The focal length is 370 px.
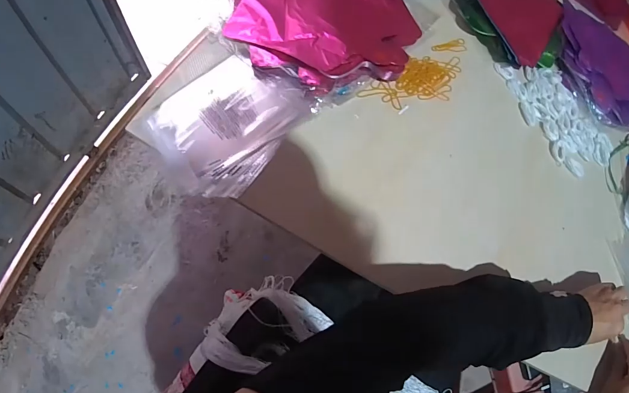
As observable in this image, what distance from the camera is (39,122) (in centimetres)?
98.6

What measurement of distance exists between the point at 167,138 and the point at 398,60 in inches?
11.91

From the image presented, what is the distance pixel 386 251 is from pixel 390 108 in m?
0.179

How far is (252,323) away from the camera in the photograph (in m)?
0.500

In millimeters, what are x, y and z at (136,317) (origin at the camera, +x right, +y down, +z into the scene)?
(-603, 423, 1108)

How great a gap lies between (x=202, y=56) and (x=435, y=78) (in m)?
0.317

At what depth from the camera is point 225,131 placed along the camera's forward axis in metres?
0.416

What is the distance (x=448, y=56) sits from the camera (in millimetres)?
485

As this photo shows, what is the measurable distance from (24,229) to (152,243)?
22.14 inches

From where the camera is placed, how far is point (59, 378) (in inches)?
39.76

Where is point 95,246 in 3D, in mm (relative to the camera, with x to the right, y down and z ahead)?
(-802, 194, 1183)

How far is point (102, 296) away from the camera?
1.125m

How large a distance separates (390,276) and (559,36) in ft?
1.646

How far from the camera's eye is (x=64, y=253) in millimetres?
1168

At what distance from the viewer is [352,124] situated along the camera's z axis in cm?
43.8

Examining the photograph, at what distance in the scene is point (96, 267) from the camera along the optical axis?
45.23 inches

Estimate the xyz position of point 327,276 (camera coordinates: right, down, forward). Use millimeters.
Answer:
(20, 122, 555)

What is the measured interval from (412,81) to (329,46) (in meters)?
0.120
